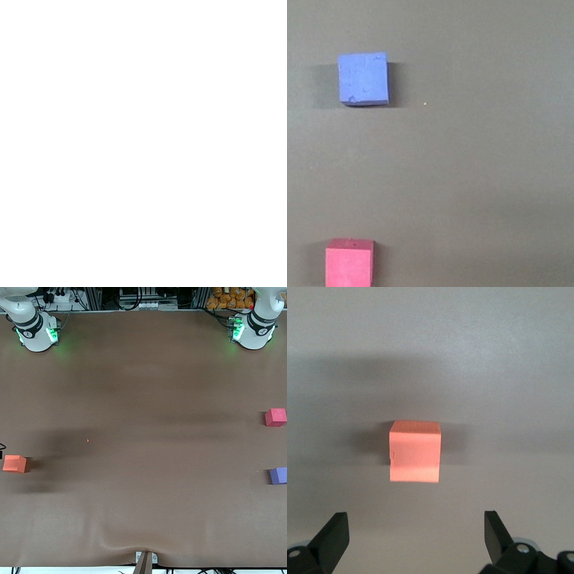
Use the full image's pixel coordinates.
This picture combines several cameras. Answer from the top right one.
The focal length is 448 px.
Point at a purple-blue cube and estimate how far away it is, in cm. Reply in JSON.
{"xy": [363, 78], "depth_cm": 56.3}
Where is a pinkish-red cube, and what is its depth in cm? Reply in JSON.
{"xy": [348, 265], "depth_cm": 59.3}
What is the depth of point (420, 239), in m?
0.645
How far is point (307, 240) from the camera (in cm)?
65.1
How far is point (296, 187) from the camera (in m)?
0.641
